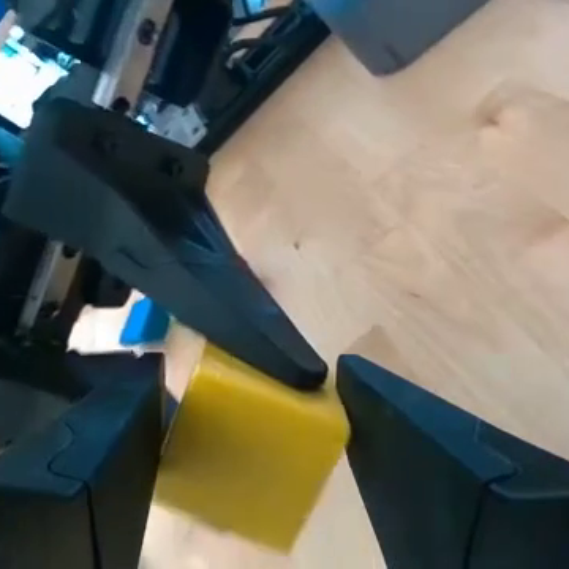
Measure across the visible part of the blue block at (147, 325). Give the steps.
Actual size ≈ 3.2 cm
Edges: (128, 318), (165, 333)
Size in pixels = √((165 − 128)² + (333 − 318)²) = 40 px
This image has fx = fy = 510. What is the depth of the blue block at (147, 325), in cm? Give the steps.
Depth = focal length × actual size / size in pixels = 510 × 3.2 / 40 = 40.8 cm
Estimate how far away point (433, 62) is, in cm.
33.3
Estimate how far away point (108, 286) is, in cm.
17.4
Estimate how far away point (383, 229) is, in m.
0.295
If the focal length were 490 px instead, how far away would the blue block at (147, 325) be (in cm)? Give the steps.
Depth = focal length × actual size / size in pixels = 490 × 3.2 / 40 = 39.2 cm
